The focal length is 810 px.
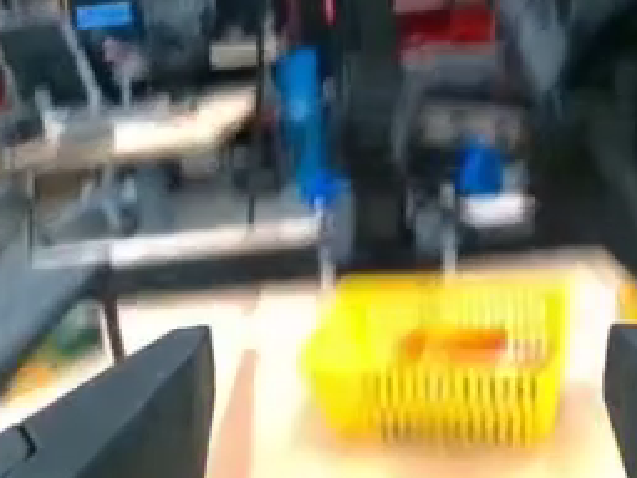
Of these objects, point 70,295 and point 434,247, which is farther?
point 434,247

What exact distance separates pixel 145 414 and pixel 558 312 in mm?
449

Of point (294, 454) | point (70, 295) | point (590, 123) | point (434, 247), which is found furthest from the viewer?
point (434, 247)

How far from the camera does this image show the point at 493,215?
0.755 metres

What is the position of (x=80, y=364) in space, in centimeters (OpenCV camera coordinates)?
(-18.2, 9.6, 62.4)

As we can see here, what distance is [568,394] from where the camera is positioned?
1.598ft

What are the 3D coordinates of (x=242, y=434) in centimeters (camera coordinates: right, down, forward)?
(-4.6, 12.0, 49.9)

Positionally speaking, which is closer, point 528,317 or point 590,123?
point 590,123

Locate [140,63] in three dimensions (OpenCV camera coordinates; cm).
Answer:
(-72.3, -71.6, 329.3)

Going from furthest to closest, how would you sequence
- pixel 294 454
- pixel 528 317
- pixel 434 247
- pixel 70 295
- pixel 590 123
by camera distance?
pixel 434 247, pixel 528 317, pixel 294 454, pixel 70 295, pixel 590 123

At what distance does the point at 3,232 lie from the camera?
2.723 meters

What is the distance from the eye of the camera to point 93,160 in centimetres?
197.2

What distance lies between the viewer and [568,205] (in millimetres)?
331

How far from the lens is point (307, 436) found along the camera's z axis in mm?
487

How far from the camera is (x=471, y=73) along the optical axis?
311 millimetres

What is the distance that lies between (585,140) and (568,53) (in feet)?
0.140

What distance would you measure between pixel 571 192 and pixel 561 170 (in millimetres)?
10

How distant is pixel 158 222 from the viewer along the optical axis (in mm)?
2404

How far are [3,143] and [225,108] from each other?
1.965 ft

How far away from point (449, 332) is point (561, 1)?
0.814ft

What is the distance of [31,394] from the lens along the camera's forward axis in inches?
23.29
